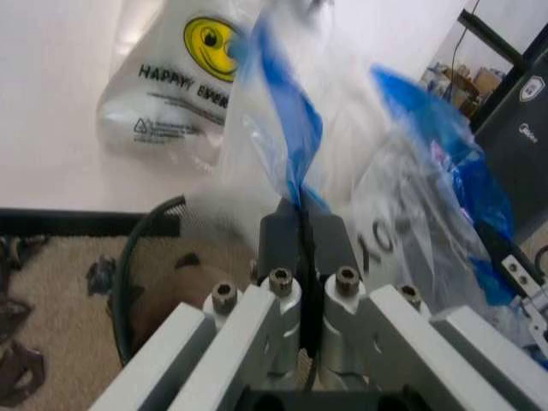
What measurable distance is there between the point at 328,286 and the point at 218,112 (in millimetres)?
421

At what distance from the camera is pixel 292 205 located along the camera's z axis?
0.132m

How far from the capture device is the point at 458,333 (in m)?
0.069

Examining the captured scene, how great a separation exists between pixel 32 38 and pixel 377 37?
1.840ft

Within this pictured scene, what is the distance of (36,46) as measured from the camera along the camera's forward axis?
14.13 inches

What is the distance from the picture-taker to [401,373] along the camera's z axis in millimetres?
67

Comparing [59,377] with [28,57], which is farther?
[59,377]

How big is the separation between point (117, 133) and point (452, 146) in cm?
44.0

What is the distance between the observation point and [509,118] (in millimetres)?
631

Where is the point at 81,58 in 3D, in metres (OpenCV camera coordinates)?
(-0.265, -0.153, 0.385)

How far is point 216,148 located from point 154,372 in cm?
46.2

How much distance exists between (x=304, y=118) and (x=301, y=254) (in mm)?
61

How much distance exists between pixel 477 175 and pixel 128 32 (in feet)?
1.475

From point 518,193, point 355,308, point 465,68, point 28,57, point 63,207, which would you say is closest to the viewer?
point 355,308

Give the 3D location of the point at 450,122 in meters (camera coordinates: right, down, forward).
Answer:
(0.192, -0.068, 0.300)

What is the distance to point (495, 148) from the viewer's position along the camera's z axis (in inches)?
25.39

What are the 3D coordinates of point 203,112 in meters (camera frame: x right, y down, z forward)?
(-0.117, -0.118, 0.472)

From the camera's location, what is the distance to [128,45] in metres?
0.394

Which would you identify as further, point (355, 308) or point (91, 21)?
point (91, 21)

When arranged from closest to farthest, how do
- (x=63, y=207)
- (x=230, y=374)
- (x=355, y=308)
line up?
(x=230, y=374) < (x=355, y=308) < (x=63, y=207)

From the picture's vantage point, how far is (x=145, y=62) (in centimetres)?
39.8

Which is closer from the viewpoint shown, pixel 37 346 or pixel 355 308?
pixel 355 308

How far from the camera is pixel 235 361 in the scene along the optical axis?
0.062 m
